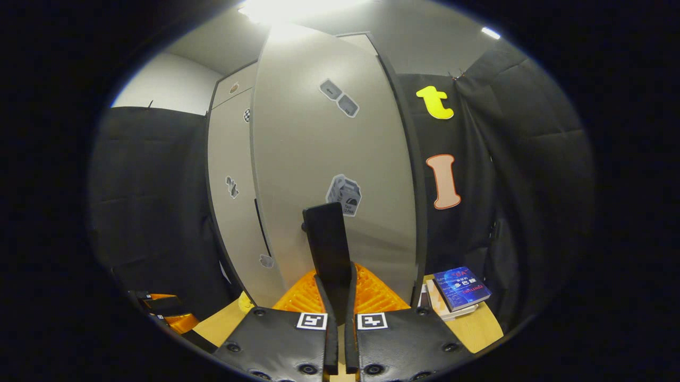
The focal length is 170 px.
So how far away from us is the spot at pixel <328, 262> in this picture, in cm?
Roughly 11.4 centimetres from the viewpoint.
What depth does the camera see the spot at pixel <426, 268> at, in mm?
Maybe 780 millimetres.
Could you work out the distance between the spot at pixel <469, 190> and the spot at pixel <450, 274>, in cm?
That's roughly 49.7 centimetres.
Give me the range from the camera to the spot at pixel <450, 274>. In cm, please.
I'd say 52.0 centimetres.
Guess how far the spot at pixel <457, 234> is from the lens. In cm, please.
The depth is 74.5 centimetres.
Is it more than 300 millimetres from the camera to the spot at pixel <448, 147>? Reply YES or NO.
YES
